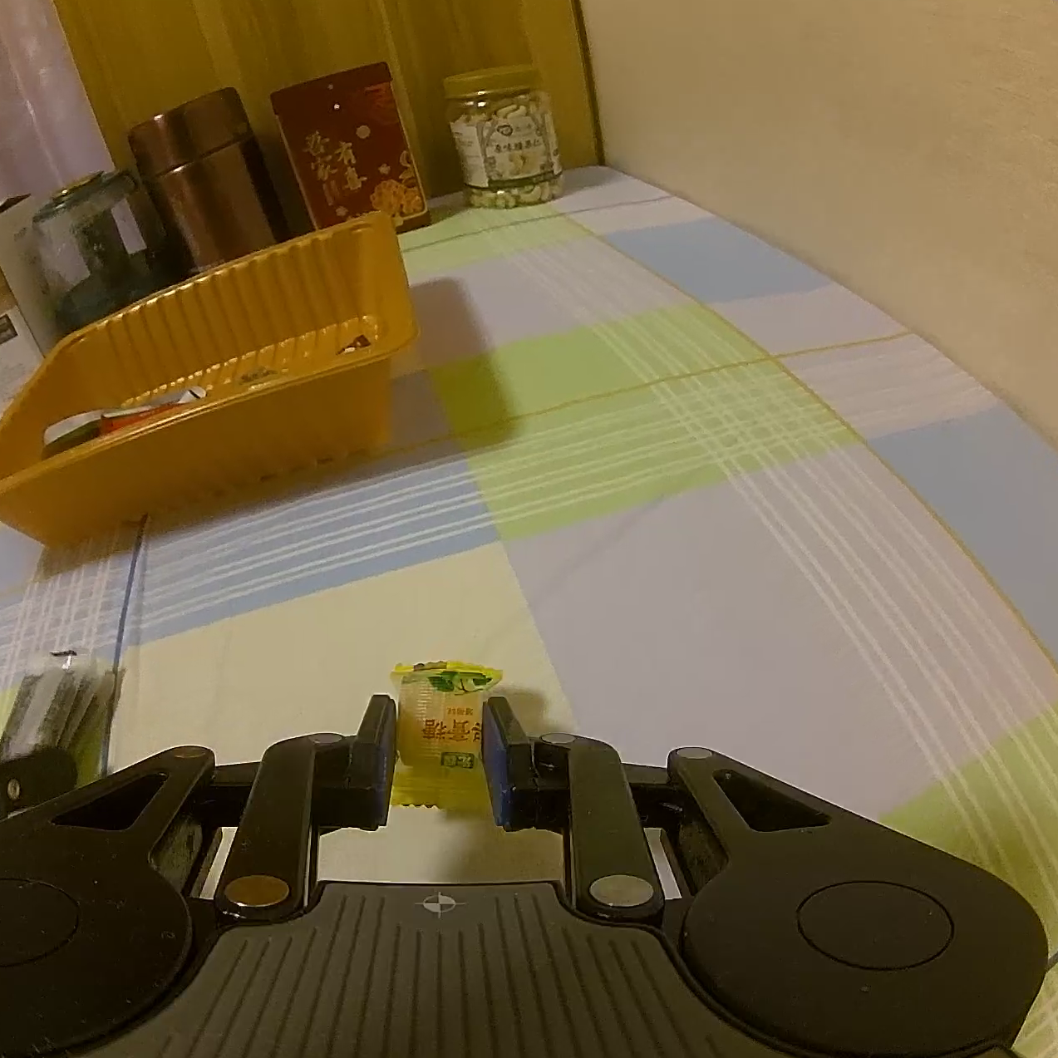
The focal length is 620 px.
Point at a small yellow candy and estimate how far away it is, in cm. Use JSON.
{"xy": [442, 720], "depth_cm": 13.7}
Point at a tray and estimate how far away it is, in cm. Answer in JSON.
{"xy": [241, 420], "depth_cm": 25.6}
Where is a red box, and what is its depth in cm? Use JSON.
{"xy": [353, 150], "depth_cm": 45.5}
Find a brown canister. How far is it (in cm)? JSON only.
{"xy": [199, 179], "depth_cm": 43.3}
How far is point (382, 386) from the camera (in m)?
0.263
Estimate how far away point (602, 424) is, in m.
0.276
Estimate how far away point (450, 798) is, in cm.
13.5
